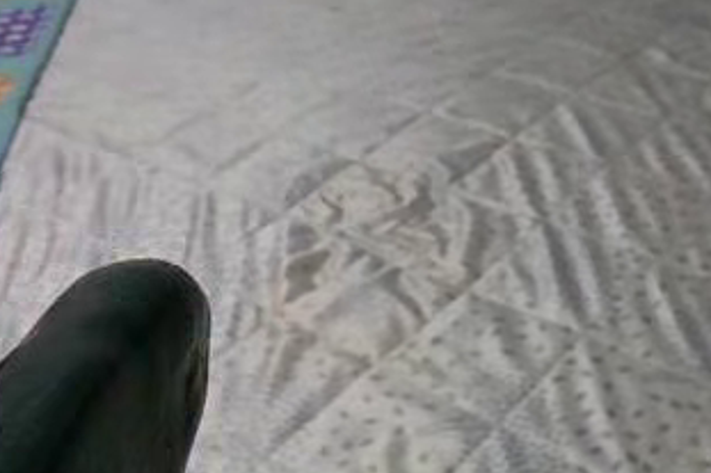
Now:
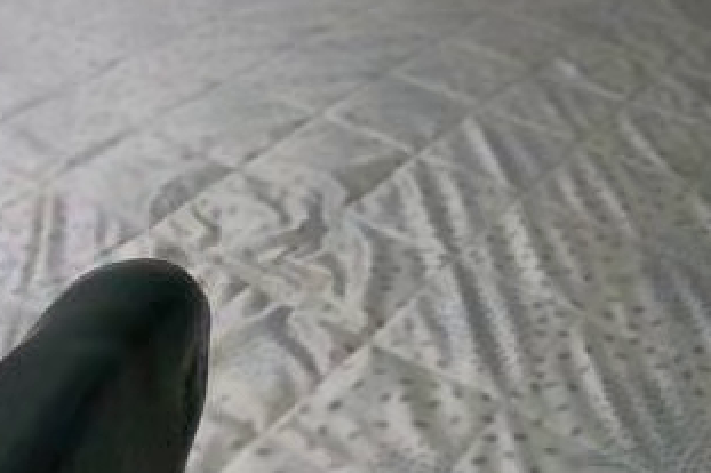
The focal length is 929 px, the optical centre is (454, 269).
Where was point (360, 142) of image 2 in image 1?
[463, 132]
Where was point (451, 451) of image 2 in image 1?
[535, 372]
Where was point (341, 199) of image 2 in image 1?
[446, 179]
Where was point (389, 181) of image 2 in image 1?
[489, 161]
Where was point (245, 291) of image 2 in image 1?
[364, 257]
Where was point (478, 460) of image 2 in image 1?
[559, 378]
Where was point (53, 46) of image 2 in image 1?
[206, 76]
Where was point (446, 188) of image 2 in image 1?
[539, 163]
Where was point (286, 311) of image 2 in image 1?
[398, 271]
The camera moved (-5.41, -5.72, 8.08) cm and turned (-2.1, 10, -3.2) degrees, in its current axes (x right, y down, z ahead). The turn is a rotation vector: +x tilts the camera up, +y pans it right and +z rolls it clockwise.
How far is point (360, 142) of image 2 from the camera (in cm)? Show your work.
Same point in image 1: (463, 132)
Lens distortion: small
Corrected for the turn = (463, 132) rotated by (2.1, -10, 3.2) degrees = (308, 91)
Parallax in x = 308 − 360 = -52 px
Pixels from centre = 308 − 454 = -146 px
Depth = (focal length × move right − pixels from centre × move ahead) / parallax = (929 × (-5.41) − (-146) × 8.08) / (-52) = (-5025.89 − (-1179.68)) / (-52) = -3846.21 / (-52) = 74.0 cm
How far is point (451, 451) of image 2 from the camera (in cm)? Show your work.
Same point in image 1: (535, 372)
Lens distortion: small
Corrected for the turn = (535, 372) rotated by (2.1, -10, 3.2) degrees = (368, 337)
Parallax in y = 337 − 451 = -114 px
Pixels from centre = 337 − 269 = 68 px
Depth = (focal length × move down − pixels from centre × move ahead) / parallax = (929 × (-5.72) − 68 × 8.08) / (-114) = (-5313.88 − 549.44) / (-114) = -5863.32 / (-114) = 51.4 cm
